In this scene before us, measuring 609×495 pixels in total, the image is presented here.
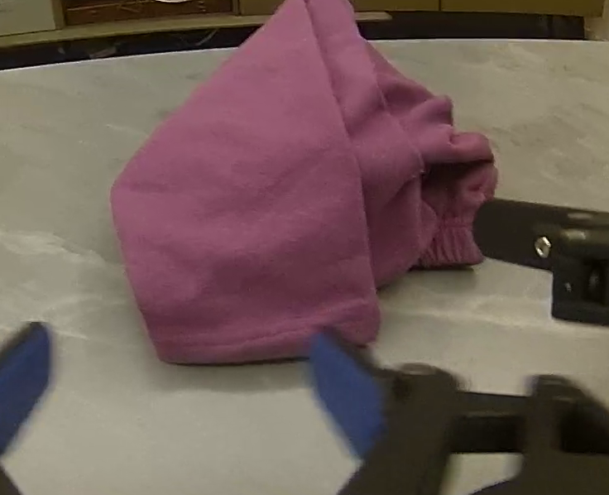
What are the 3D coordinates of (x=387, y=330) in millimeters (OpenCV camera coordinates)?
(43, 42, 311)

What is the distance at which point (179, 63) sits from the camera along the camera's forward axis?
56.6cm

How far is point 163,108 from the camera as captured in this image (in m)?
0.490

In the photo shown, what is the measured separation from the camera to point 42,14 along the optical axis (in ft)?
4.721

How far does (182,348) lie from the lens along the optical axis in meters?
0.281

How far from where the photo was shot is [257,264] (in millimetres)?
277

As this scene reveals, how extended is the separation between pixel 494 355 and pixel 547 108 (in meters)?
0.296

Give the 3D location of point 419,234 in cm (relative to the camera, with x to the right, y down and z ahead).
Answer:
(6.1, -0.6, 32.6)

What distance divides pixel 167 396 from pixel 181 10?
4.761ft

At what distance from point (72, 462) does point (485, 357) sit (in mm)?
199

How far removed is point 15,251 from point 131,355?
11.4 centimetres

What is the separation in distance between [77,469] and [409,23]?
1.633 metres

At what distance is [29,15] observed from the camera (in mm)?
1432

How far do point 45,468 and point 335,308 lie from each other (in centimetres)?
14.8

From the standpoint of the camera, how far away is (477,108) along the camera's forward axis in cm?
50.2

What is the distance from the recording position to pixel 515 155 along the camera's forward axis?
1.462ft

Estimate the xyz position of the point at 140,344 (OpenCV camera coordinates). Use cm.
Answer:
(-8.0, 4.9, 29.7)

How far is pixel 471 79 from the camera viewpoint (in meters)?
0.549
